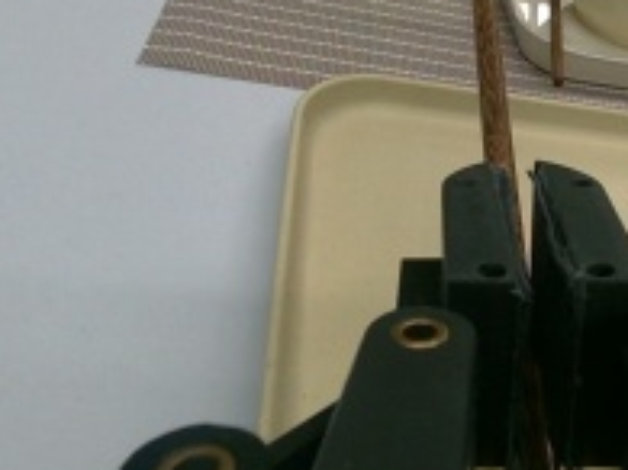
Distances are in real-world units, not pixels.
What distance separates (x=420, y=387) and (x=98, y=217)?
0.555 ft

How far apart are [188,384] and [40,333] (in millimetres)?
38

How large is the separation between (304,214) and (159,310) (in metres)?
0.052

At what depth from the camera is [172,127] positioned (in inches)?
9.79

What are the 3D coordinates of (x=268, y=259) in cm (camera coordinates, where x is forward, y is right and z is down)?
(21.0, -1.2, 0.7)

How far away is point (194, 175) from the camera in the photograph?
232 mm

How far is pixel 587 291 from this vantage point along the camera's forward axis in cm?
7.1

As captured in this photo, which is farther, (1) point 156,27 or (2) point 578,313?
(1) point 156,27

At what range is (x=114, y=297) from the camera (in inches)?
7.65

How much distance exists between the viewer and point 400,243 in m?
0.217

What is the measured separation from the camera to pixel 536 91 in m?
0.298

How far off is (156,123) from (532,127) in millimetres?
143

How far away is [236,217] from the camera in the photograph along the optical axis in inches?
8.68

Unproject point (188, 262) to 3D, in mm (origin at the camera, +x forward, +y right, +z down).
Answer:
(205, -34, 7)

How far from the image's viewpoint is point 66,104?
25.0 centimetres

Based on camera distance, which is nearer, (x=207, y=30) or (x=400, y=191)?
(x=400, y=191)

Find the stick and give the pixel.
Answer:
(491, 53)

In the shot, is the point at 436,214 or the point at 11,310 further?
the point at 436,214
